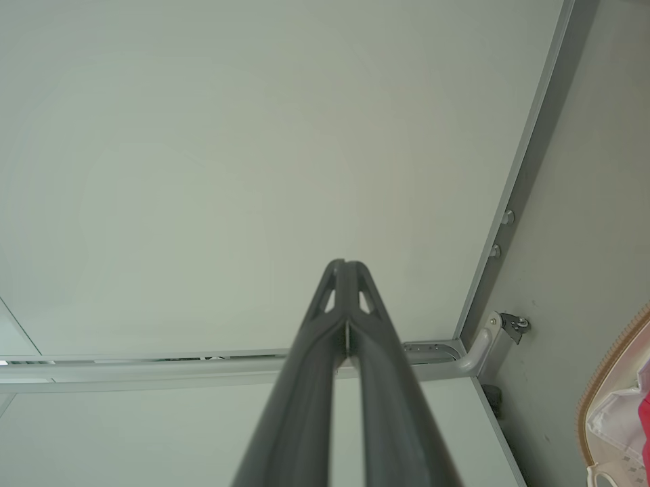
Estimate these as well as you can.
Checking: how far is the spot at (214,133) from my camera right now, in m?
Around 0.605 m
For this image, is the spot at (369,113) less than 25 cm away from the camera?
No
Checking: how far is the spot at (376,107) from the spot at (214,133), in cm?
Around 29.8 cm
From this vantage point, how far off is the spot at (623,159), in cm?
Around 48.8 cm
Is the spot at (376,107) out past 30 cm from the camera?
Yes
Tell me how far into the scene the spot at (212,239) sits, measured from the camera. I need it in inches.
Around 28.3 in
